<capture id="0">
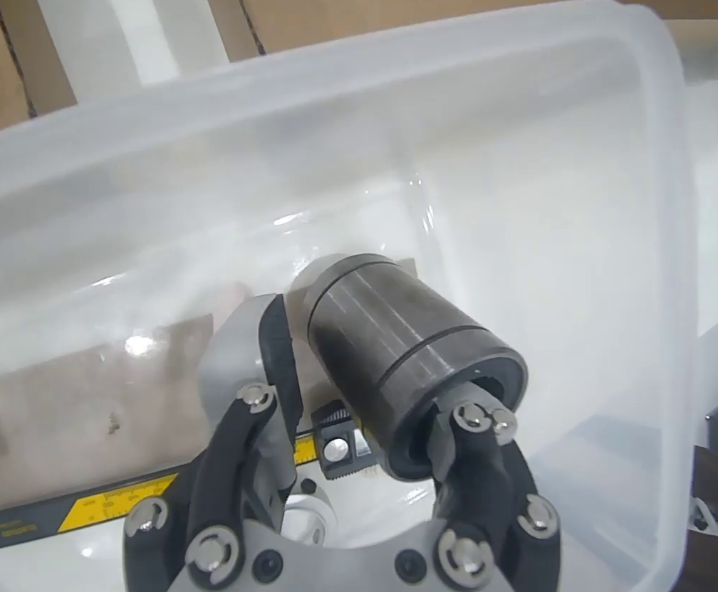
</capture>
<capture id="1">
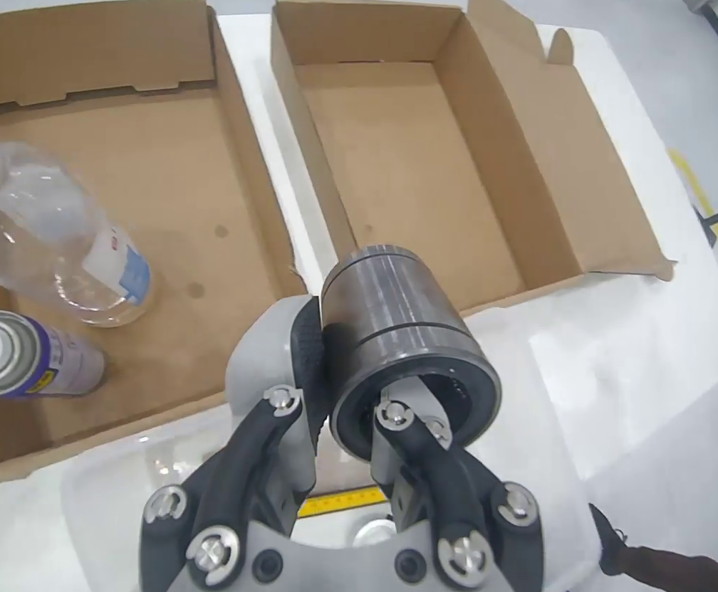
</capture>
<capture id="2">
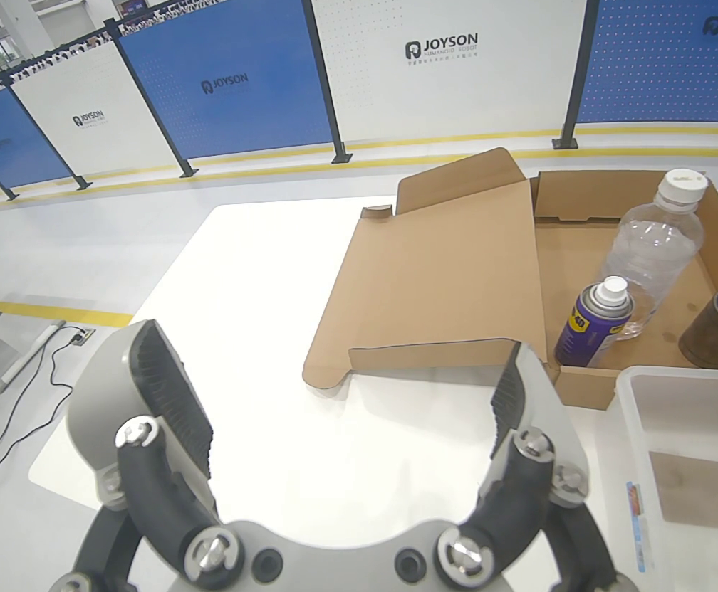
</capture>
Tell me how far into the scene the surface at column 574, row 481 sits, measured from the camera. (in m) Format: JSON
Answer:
{"answer_m": 0.078}
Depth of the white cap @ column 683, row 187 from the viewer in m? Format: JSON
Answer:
{"answer_m": 0.260}
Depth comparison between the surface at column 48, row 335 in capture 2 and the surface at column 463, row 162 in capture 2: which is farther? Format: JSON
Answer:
{"answer": "surface at column 48, row 335 in capture 2"}
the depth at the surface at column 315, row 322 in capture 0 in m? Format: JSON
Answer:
{"answer_m": 0.129}
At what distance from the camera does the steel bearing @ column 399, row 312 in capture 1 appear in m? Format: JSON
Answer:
{"answer_m": 0.112}
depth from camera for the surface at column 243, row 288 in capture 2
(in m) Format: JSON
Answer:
{"answer_m": 0.554}
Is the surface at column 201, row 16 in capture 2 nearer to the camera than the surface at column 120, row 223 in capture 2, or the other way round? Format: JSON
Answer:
{"answer": "surface at column 201, row 16 in capture 2"}
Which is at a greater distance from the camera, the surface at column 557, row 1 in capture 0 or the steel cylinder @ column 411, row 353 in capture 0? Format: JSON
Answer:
{"answer": "surface at column 557, row 1 in capture 0"}
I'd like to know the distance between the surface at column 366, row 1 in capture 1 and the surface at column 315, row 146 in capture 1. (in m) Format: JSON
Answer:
{"answer_m": 0.171}
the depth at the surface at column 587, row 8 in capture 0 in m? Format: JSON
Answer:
{"answer_m": 0.075}
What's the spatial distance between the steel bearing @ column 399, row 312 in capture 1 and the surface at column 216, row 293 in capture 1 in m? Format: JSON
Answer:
{"answer_m": 0.216}
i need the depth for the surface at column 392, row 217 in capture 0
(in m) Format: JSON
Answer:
{"answer_m": 0.167}
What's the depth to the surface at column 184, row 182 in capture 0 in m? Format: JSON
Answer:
{"answer_m": 0.131}
